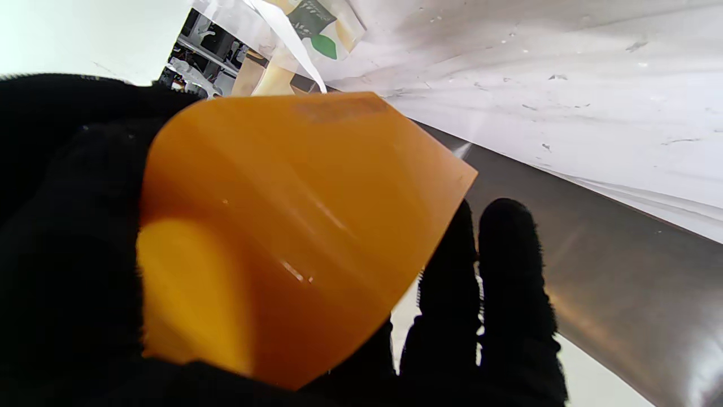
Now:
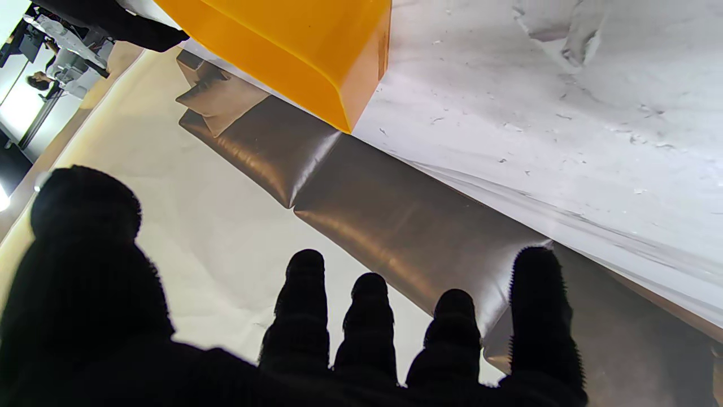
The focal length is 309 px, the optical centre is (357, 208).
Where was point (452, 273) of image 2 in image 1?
[644, 320]
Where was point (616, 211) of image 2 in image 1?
out of view
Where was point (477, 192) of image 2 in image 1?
[689, 218]
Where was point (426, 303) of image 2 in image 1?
[607, 356]
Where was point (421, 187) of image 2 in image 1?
[586, 208]
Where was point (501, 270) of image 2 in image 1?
[719, 321]
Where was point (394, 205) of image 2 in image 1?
[550, 230]
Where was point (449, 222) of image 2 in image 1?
[633, 253]
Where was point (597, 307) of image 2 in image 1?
out of view
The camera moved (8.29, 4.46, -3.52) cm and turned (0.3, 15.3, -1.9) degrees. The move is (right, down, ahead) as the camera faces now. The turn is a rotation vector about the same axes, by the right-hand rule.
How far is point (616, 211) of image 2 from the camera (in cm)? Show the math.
Same point in image 1: out of view, so can't triangulate
Depth: about 24.6 cm
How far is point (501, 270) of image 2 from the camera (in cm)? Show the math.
Same point in image 1: (719, 321)
Lens distortion: too large to triangulate
Depth: about 44.9 cm
